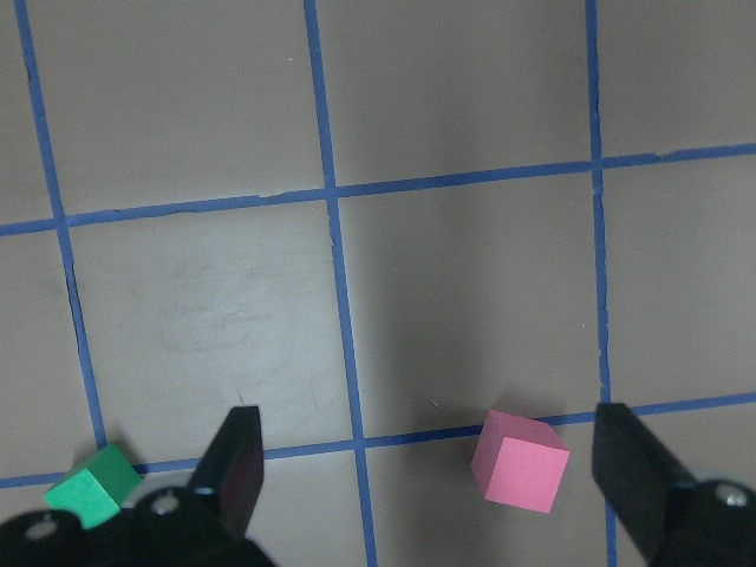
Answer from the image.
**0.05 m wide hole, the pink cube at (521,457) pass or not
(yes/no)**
No

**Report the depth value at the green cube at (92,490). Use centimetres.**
47.1 cm from the camera.

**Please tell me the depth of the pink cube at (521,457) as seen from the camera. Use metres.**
It's roughly 0.473 m from the lens.

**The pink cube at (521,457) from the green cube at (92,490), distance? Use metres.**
Close to 0.368 m.

